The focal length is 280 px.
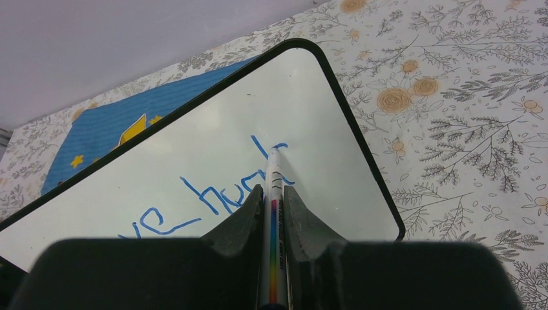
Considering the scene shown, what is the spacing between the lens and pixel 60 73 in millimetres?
564

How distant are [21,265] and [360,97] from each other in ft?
1.292

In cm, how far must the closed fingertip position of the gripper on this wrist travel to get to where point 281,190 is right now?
0.3

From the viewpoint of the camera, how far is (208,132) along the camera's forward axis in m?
0.191

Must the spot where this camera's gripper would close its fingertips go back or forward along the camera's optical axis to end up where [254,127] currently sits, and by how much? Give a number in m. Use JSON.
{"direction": "forward", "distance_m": 0.043}

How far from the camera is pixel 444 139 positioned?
31.1cm

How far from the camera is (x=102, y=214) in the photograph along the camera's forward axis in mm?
211

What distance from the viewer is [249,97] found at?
183mm

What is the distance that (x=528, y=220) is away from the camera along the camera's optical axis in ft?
0.835

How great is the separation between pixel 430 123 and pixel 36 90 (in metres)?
0.757

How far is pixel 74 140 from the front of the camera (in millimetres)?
537

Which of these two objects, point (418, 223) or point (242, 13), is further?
point (242, 13)

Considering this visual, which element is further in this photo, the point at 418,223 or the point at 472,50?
the point at 472,50

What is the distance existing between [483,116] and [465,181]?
8.0cm

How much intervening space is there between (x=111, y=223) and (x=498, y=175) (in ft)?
1.174

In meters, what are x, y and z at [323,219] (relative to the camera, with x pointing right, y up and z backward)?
(0.039, -0.052, -0.234)

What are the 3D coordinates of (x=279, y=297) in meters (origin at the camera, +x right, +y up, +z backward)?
(0.001, -0.040, -0.081)

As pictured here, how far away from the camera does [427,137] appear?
0.319 metres

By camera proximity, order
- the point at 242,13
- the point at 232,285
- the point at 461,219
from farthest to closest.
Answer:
1. the point at 242,13
2. the point at 461,219
3. the point at 232,285

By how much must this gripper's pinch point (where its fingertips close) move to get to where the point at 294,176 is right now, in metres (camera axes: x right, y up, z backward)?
(0.014, 0.004, -0.062)

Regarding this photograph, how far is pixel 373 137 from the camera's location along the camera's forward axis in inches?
13.51

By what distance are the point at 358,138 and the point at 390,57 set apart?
0.240 m

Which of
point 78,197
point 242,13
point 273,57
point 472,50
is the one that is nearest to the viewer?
point 273,57

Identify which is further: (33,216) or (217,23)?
(217,23)

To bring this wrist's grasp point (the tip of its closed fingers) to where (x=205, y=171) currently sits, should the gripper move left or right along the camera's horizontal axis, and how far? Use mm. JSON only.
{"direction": "left", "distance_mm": 51}

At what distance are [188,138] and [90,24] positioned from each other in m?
0.442

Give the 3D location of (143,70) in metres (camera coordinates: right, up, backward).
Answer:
(-0.278, 0.183, -0.580)
